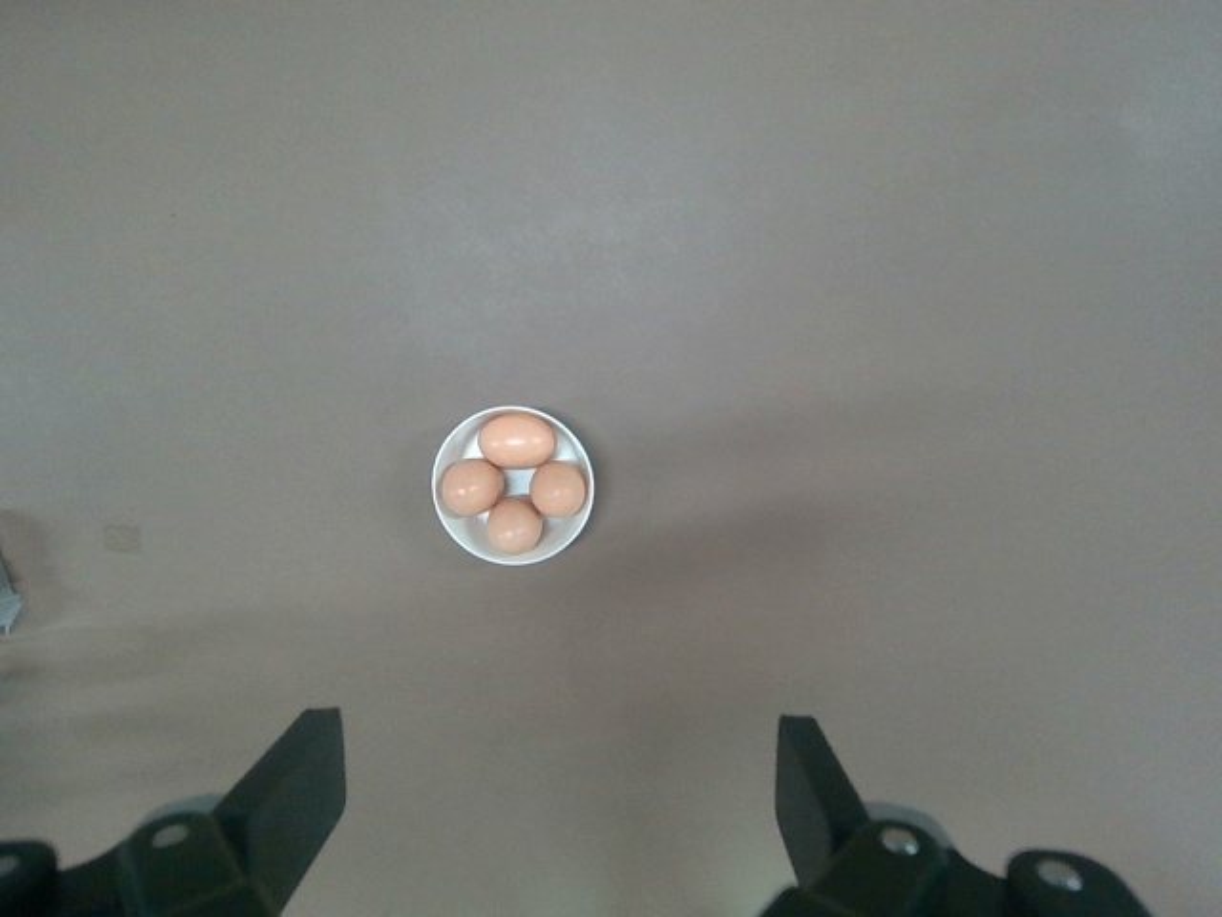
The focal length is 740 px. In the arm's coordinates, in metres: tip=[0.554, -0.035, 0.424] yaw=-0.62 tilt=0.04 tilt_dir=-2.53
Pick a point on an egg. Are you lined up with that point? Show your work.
Egg: at (516, 440)
Where the gripper would land: (603, 456)
Offset right in the picture ~ -0.062 m
Offset up in the picture ~ 0.018 m
Picture right, in the arm's axes = (cos(yaw), sin(yaw)) = (cos(-0.62), sin(-0.62)) = (0.814, -0.581)
Picture up, in the arm's axes = (-sin(yaw), cos(yaw)) = (0.581, 0.814)
Move = offset right * picture right + offset up * picture up = -0.062 * (0.814, -0.581) + 0.018 * (0.581, 0.814) = (-0.040, 0.051) m
Goal = tip + move = (0.554, -0.035) + (-0.040, 0.051) = (0.514, 0.016) m
Length of the move = sqrt((-0.040)**2 + 0.051**2) = 0.065 m
Lined up (within 0.02 m)? 0.065 >= 0.02, so no
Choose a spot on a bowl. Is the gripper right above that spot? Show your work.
Bowl: at (468, 530)
Where the gripper would land: (603, 456)
Offset right in the picture ~ -0.101 m
Offset up in the picture ~ -0.050 m
Picture right, in the arm's axes = (cos(yaw), sin(yaw)) = (cos(-0.62), sin(-0.62)) = (0.814, -0.581)
Picture up, in the arm's axes = (-sin(yaw), cos(yaw)) = (0.581, 0.814)
Move = offset right * picture right + offset up * picture up = -0.101 * (0.814, -0.581) + (-0.050) * (0.581, 0.814) = (-0.111, 0.018) m
Goal = tip + move = (0.554, -0.035) + (-0.111, 0.018) = (0.443, -0.017) m
Length of the move = sqrt((-0.111)**2 + 0.018**2) = 0.112 m
Lined up (within 0.02 m)? 0.112 >= 0.02, so no
